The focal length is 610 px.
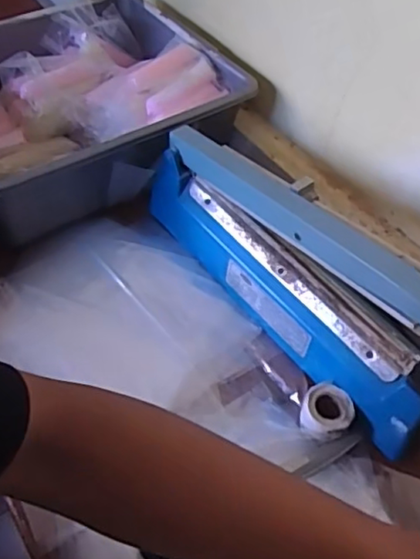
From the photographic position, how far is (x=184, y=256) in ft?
2.350

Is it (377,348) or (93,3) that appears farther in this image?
(93,3)

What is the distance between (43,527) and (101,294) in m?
0.239

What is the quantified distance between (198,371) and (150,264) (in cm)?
14.2

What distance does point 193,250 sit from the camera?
71.6 centimetres

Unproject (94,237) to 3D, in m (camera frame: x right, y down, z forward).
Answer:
(-0.136, -0.049, 0.711)

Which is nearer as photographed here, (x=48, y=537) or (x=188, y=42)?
(x=48, y=537)

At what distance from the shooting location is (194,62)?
0.791m

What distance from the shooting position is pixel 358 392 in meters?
0.589

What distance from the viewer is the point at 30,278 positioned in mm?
664

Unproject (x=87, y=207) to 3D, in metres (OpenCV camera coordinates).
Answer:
(-0.148, -0.088, 0.727)

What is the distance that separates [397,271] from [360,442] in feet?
0.581

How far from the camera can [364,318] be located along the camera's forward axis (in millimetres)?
585

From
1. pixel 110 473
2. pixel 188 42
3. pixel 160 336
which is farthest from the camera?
pixel 188 42

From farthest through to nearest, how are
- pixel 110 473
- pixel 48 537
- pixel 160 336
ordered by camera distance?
1. pixel 160 336
2. pixel 48 537
3. pixel 110 473

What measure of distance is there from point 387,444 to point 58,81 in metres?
0.597

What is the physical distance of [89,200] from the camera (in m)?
0.720

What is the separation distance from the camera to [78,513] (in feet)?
1.223

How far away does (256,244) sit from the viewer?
2.107 feet

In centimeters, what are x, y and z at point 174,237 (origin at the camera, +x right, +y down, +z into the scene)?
(-4.3, -5.2, 73.3)

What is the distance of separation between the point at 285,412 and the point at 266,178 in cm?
23.6

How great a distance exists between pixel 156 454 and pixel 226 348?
0.283 m
